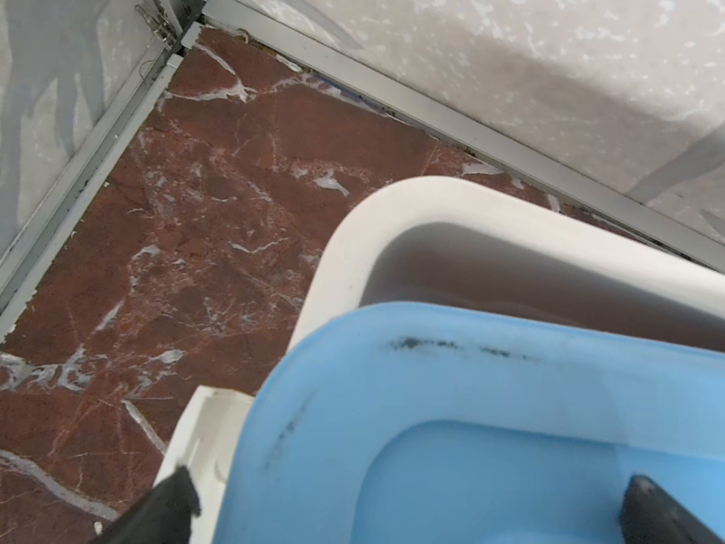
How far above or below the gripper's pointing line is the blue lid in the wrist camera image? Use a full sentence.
In the eye-in-hand camera, the up/down gap between the gripper's aim and the blue lid is 1.8 centimeters up.
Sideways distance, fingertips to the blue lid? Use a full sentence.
Seen from the wrist camera, the blue lid is offset from the fingertips by 0.9 centimeters right.
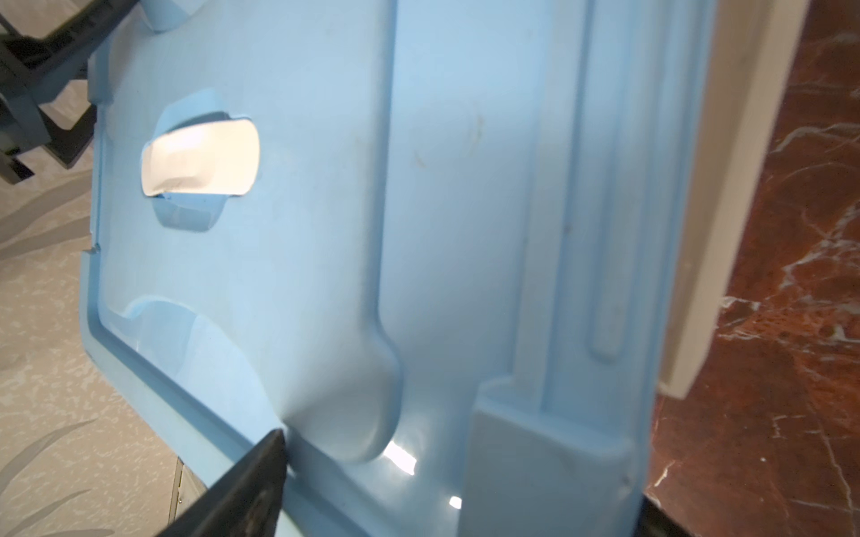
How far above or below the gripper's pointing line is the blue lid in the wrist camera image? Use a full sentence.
In the eye-in-hand camera, the up/down gap between the gripper's aim and the blue lid is 6.2 centimeters up.
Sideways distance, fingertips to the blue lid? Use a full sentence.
Seen from the wrist camera, the blue lid is offset from the fingertips by 0.3 centimeters left.
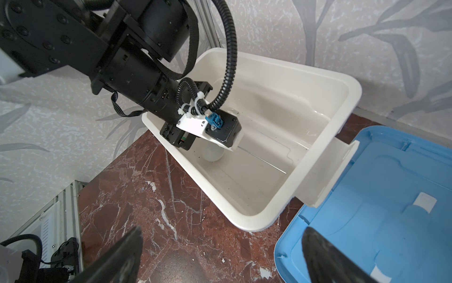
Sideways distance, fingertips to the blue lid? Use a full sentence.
Seen from the wrist camera, the blue lid is offset from the fingertips by 25.6 centimeters right.
